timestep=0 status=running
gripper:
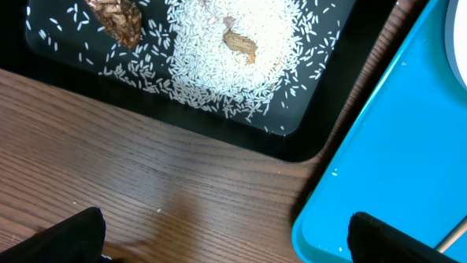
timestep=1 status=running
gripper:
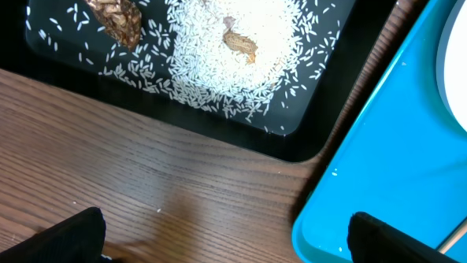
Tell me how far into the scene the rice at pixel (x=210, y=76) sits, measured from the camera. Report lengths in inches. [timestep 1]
8.7 in
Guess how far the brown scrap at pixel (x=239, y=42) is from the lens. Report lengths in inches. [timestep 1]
8.1 in
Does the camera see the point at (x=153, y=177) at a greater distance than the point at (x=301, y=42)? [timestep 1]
yes
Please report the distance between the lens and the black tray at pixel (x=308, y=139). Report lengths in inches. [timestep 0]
8.8 in
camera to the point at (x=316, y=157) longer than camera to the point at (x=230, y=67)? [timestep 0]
yes
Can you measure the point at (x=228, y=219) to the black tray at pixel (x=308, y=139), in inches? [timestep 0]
4.8 in
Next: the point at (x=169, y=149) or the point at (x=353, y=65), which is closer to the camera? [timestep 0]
the point at (x=353, y=65)
